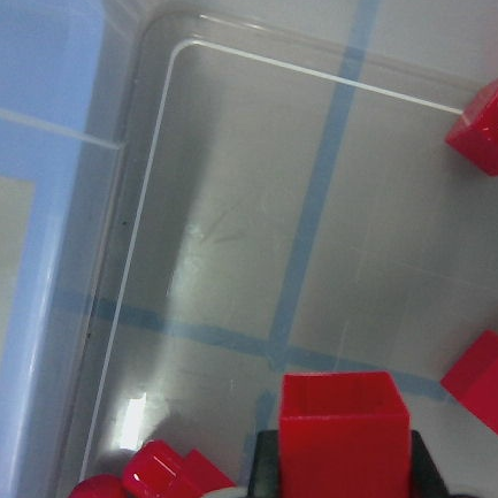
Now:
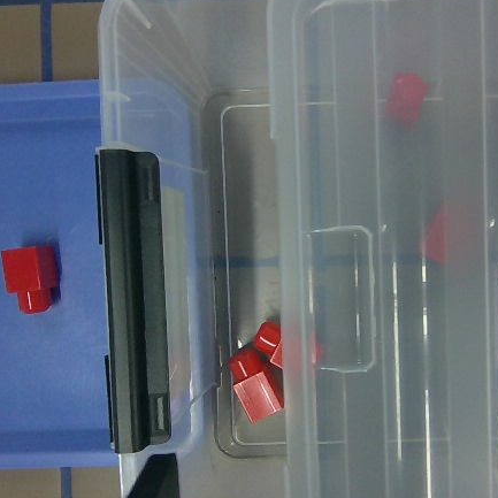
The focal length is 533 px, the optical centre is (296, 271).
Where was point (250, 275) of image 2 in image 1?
[150, 346]
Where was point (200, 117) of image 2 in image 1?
[133, 45]
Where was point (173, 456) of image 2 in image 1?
on the gripper
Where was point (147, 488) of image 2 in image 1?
on the gripper
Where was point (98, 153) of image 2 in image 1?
out of view
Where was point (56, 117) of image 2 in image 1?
out of view
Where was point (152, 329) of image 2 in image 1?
out of view
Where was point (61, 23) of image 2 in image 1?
out of view
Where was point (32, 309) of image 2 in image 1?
out of view
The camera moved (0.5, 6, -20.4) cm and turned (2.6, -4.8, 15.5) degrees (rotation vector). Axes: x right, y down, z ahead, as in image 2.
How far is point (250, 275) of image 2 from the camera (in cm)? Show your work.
Match in image 1: (150, 346)
Lens distortion: small
With the camera's turn undone = (150, 346) rotated by (-2.6, 4.8, -15.5) degrees = (224, 399)
Shift in y = 399 − 275 = 124 px
Pixels from centre = 399 − 271 = 128 px
Depth = (focal length × move down − pixels from centre × move ahead) ÷ shift = (533 × 6 − 128 × (-20.4)) ÷ 124 = (3198 − (-2611.2)) ÷ 124 = 5809.2 ÷ 124 = 46.8 cm
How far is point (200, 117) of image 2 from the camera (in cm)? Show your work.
Match in image 1: (133, 45)
Lens distortion: small
With the camera's turn undone = (133, 45) rotated by (-2.6, 4.8, -15.5) degrees = (134, 121)
Shift in x = 134 − 200 = -66 px
Pixels from centre = 134 − 296 = -162 px
Depth = (focal length × move right − pixels from centre × move ahead) ÷ shift = (533 × 0.5 − (-162) × (-20.4)) ÷ (-66) = (266.5 − 3304.8) ÷ (-66) = -3038.3 ÷ (-66) = 46.0 cm
